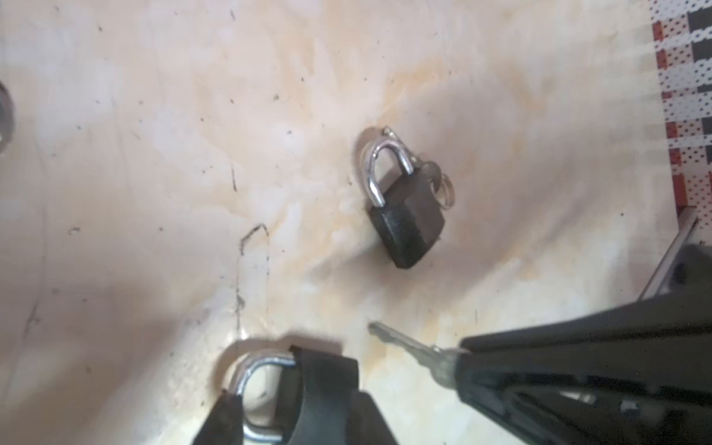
Need the closer of the spot at pixel (124, 25) and the spot at pixel (467, 73) to the camera.
Answer:
The spot at pixel (124, 25).
Looking at this photo, is the spot at pixel (12, 94) or the spot at pixel (585, 184) farther from where the picture was taken?
Answer:
The spot at pixel (585, 184).
Depth order question: does the spot at pixel (516, 56) come after the spot at pixel (261, 176) going away from the camera? (yes/no)
Answer:
Yes.
How far apart are the spot at pixel (132, 0) and the spot at pixel (585, 184) in real space, point to point, in centimetres?
Answer:
Approximately 32 centimetres.
distance the spot at pixel (516, 56) and the spot at pixel (261, 176)
I need it in centimetres.
Answer:
Approximately 19 centimetres.
